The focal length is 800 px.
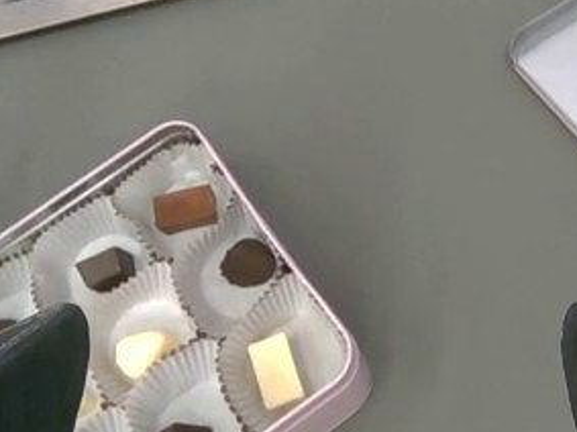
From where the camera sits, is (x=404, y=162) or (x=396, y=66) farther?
(x=396, y=66)

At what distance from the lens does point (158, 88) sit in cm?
53.7

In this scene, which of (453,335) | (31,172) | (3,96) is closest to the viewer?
(453,335)

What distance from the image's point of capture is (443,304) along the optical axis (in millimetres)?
427

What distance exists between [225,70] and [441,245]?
0.191 metres

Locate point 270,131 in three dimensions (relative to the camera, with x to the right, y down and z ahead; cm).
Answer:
(-1.1, -5.3, 50.1)

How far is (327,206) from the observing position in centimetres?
46.9

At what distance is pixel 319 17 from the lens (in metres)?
0.531

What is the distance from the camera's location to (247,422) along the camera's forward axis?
395mm

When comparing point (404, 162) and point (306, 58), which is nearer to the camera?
point (404, 162)

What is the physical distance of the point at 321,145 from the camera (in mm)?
488

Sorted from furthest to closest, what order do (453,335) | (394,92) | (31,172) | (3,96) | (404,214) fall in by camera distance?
(3,96) → (31,172) → (394,92) → (404,214) → (453,335)

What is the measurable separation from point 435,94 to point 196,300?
19.0cm

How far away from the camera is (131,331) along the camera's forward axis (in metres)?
0.450

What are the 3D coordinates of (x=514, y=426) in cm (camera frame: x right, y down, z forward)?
(11.3, 10.5, 39.1)

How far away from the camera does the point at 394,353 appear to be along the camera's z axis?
422 millimetres

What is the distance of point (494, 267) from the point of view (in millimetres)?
428

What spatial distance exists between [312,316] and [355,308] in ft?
0.089

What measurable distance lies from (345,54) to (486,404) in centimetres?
23.9

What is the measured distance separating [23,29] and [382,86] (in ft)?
0.877

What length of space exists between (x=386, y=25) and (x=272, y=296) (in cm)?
20.4

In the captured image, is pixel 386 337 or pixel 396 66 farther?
pixel 396 66

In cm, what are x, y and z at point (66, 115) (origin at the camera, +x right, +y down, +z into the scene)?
(-14.8, -6.8, 54.5)
